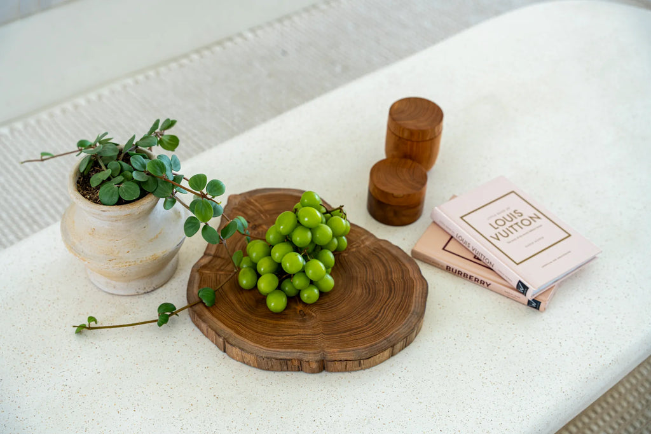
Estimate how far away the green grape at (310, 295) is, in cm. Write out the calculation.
Opposite edges: (301, 300), (318, 289)
Physical span ~ 2.6 cm
Span in the image = sqrt((318 - 301)**2 + (300 - 289)**2) = 20 px
Focal length ~ 620 px
Distance from the camera = focal length * physical span / span in the image = 620 * 2.6 / 20 = 80.6 cm
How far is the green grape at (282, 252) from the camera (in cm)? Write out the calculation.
Opposite edges: (272, 258), (290, 242)
Physical span ~ 3.0 cm
Span in the image = sqrt((290 - 272)**2 + (258 - 242)**2) = 24 px
Distance from the camera = focal length * physical span / span in the image = 620 * 3.0 / 24 = 77.5 cm
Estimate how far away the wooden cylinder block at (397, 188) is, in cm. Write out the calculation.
Opposite edges: (396, 157), (396, 226)
Physical span ~ 10.3 cm
Span in the image = 226 - 157 = 69 px
Distance from the camera = focal length * physical span / span in the image = 620 * 10.3 / 69 = 92.6 cm
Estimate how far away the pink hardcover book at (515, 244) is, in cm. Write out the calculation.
Opposite edges: (431, 214), (598, 252)
Physical span ~ 24.6 cm
Span in the image = sqrt((598 - 431)**2 + (252 - 214)**2) = 171 px
Distance from the camera = focal length * physical span / span in the image = 620 * 24.6 / 171 = 89.2 cm
